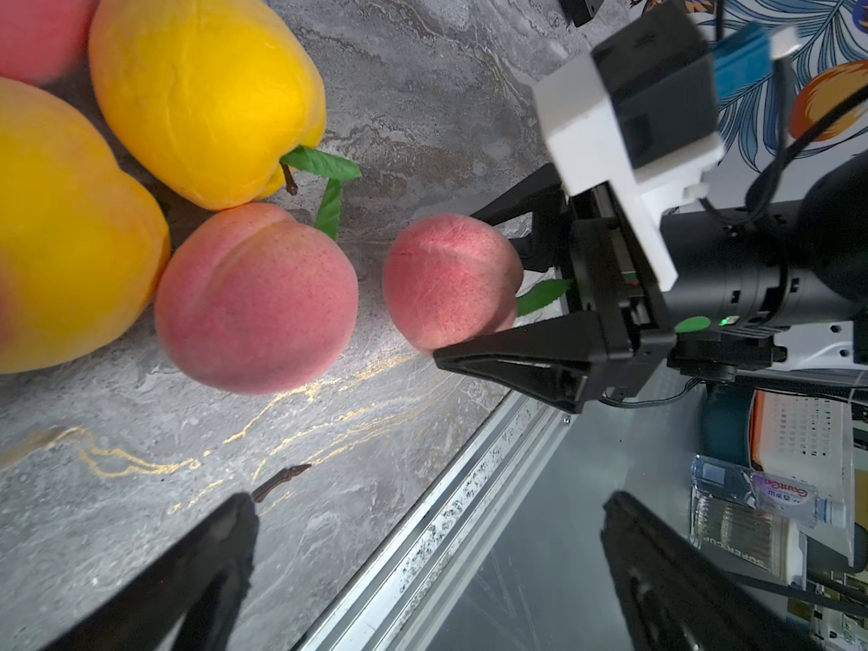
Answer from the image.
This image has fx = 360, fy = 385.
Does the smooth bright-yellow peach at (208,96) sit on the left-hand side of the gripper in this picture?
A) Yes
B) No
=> A
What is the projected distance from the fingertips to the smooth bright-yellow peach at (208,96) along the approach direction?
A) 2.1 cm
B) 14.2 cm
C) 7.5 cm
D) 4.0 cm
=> C
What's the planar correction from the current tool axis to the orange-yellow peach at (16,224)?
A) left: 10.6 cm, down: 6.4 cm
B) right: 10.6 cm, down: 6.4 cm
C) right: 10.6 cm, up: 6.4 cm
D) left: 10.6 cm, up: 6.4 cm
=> D
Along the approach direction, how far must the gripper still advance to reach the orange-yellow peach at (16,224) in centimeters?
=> 2.9 cm.
